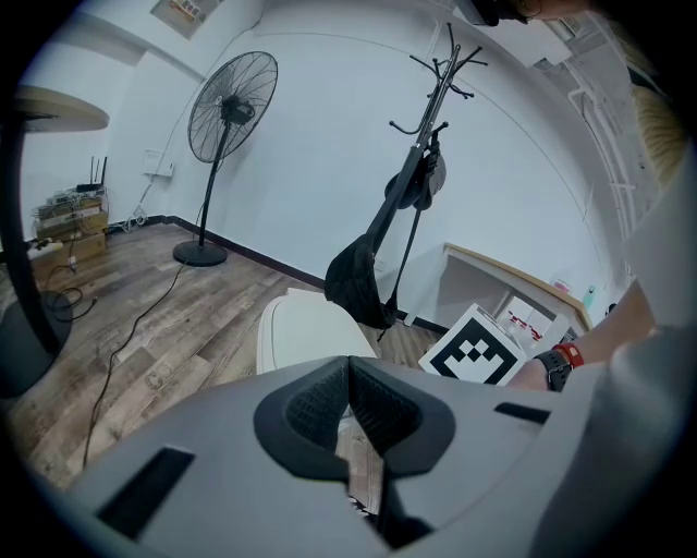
Please verify whether the lens is less than 110 centimetres from the coat stand near (x=430, y=131).
Answer: yep
Please verify whether the lens is less than 50 centimetres from pixel (x=234, y=245).
Answer: nope
Please verify whether the lens is less than 30 centimetres from pixel (x=253, y=339).
Answer: nope
Please verify whether the lens is less than 320 centimetres from pixel (x=482, y=275).
Answer: yep
Please verify whether the lens is less than 70 centimetres from pixel (x=359, y=336).
Answer: yep
Please verify whether the lens is less than 79 centimetres from pixel (x=308, y=269).
Answer: nope
how far away is pixel (x=394, y=198) from the camera in this shot
(Unit: centimeters) Round it.
Answer: 59 centimetres
